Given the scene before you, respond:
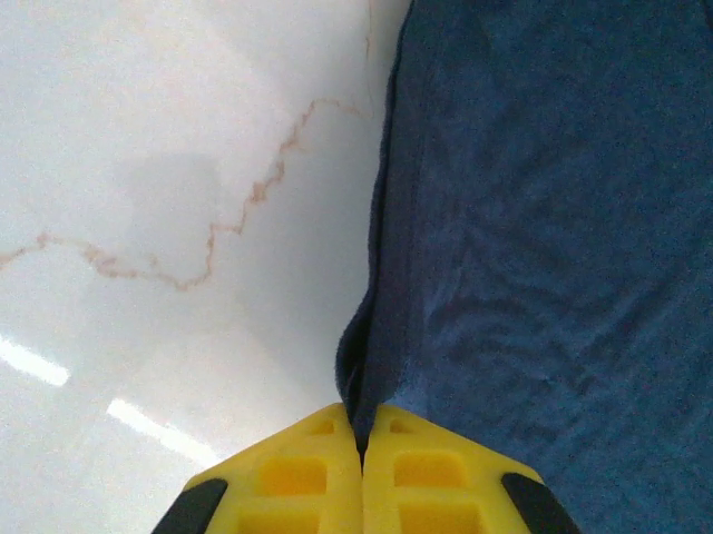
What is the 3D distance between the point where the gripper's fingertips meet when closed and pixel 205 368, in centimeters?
9.3

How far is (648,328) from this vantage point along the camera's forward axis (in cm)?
24.3

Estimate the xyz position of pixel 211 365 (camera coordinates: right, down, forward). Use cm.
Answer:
(-5.5, 3.8, 16.6)

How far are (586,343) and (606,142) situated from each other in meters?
0.104

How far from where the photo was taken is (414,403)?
0.663ft

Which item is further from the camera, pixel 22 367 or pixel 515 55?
pixel 515 55

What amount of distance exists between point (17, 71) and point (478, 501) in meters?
0.164

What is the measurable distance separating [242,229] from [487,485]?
0.414 feet

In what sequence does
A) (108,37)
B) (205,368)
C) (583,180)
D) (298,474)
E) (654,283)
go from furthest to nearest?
(654,283)
(583,180)
(205,368)
(108,37)
(298,474)

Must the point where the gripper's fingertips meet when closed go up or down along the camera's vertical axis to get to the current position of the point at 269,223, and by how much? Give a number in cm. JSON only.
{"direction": "up", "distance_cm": 5.1}

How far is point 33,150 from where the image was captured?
0.441 feet

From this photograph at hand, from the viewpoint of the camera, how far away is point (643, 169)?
0.722 ft

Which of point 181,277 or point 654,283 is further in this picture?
point 654,283

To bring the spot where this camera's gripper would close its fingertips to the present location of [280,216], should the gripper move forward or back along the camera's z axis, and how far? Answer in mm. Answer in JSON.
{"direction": "forward", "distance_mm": 73}

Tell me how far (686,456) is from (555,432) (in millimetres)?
99

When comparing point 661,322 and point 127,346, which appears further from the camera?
point 661,322

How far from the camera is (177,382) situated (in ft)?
0.533

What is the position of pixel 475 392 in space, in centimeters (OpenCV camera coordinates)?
(5.8, 6.2, 21.6)

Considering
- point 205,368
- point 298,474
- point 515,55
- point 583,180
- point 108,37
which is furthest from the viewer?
point 583,180

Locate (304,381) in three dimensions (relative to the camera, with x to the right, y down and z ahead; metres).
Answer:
(-0.022, 0.048, 0.182)

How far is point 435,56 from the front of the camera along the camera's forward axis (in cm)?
17.3

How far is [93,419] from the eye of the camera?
15.4 cm

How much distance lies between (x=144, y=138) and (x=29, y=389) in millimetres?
92

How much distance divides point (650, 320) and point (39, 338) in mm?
286

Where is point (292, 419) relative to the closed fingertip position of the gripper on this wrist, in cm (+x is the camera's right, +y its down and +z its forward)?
(-2.9, 2.9, 8.9)

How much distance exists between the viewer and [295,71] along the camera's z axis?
0.160 m

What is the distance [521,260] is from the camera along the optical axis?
0.212m
